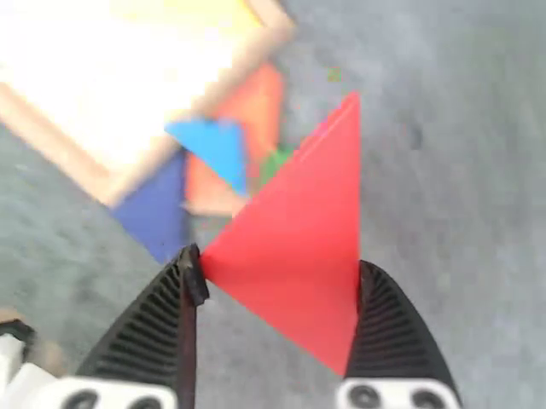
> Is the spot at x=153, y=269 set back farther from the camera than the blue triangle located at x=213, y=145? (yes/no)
Yes.
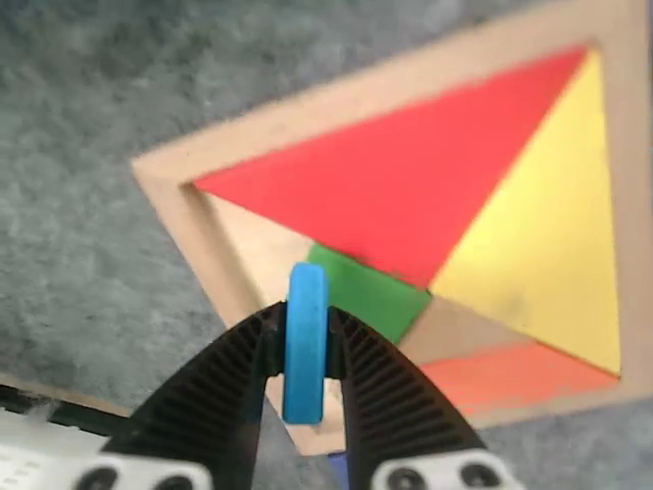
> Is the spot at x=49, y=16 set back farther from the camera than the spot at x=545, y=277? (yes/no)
No.
